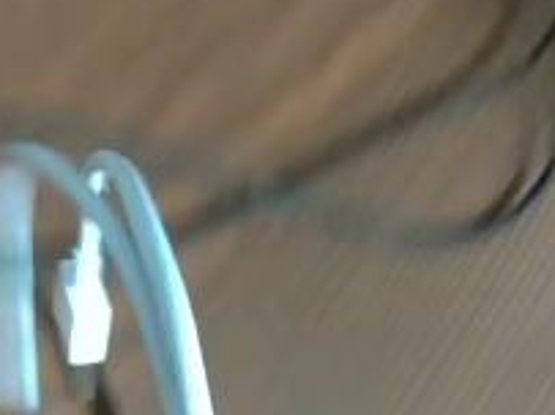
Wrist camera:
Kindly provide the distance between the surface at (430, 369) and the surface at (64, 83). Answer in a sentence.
Measured in 3D, the distance from the surface at (430, 369) to the surface at (64, 83) is 0.169 m.

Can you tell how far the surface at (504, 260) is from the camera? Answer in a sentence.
The depth of the surface at (504, 260) is 0.370 m.

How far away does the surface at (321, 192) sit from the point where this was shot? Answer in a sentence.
From the viewpoint of this photo, the surface at (321, 192) is 0.334 m away.

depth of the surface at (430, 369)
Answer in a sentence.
In camera coordinates, the surface at (430, 369) has a depth of 0.337 m.

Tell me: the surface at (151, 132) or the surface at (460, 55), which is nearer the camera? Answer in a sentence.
Between the surface at (151, 132) and the surface at (460, 55), the one that comes first in depth is the surface at (151, 132).

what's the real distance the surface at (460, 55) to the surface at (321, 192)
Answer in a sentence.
The distance of the surface at (460, 55) from the surface at (321, 192) is about 0.101 m.

